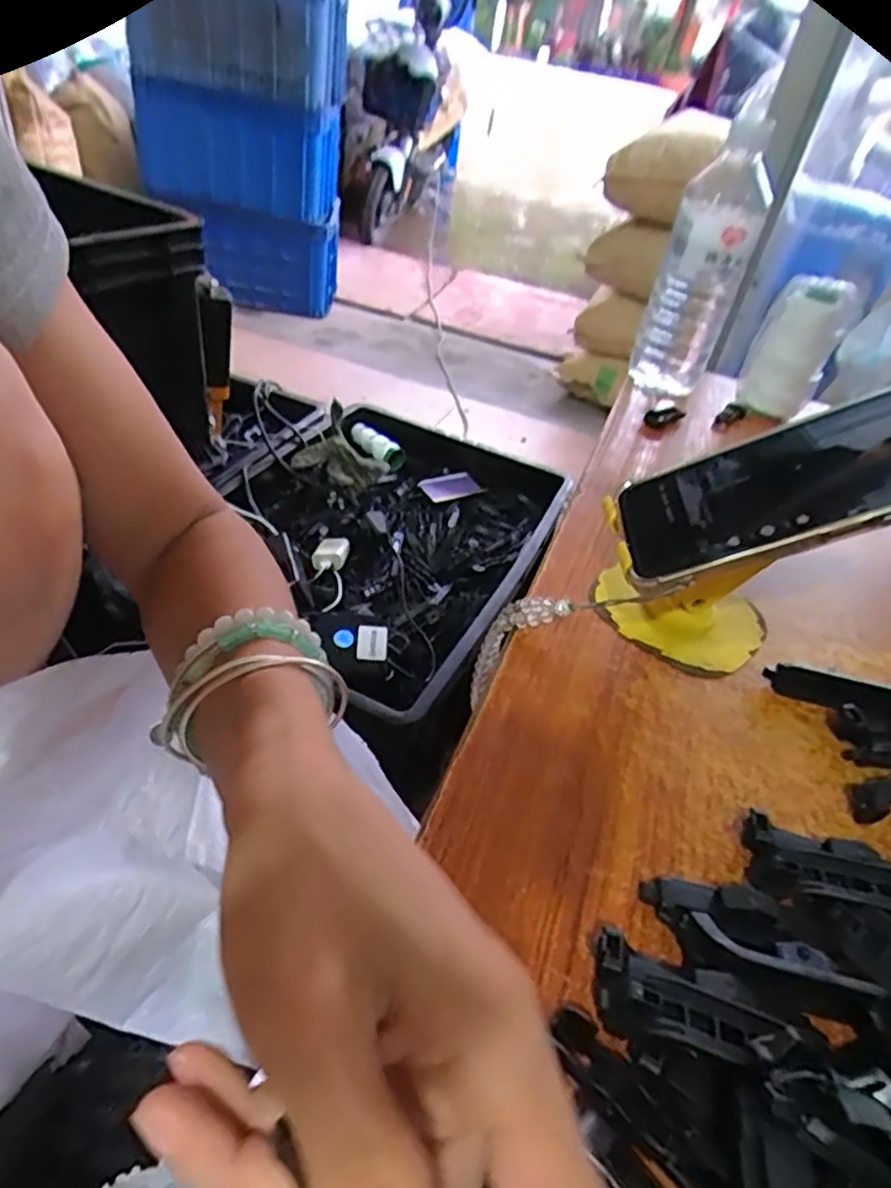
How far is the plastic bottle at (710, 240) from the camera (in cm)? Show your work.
Opposite edges: (759, 116), (654, 396)
True size ~ 25.7 cm
Apparent size = sqrt((759 - 654)**2 + (396 - 116)**2) = 299 px
Focal length ~ 670 px
Distance from the camera = focal length * true size / apparent size = 670 * 25.7 / 299 = 57.6 cm
